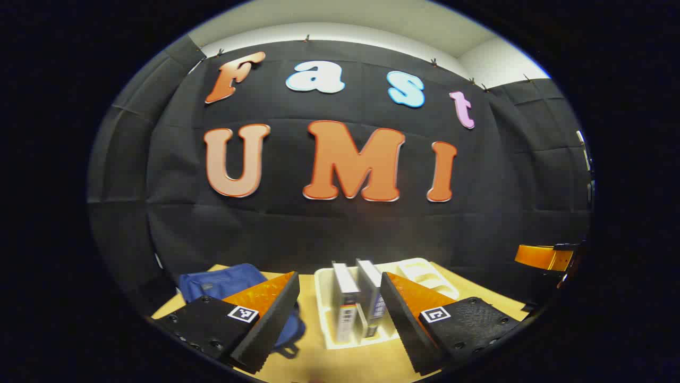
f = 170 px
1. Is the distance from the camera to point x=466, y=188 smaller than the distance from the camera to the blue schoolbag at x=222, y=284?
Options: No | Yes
No
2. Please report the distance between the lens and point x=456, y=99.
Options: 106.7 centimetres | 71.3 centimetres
71.3 centimetres
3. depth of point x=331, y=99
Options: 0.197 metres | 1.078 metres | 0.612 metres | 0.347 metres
0.612 metres
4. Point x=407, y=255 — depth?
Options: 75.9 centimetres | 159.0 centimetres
75.9 centimetres
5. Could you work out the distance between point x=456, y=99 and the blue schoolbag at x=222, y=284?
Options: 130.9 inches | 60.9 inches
60.9 inches
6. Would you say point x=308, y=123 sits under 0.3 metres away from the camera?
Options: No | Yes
No
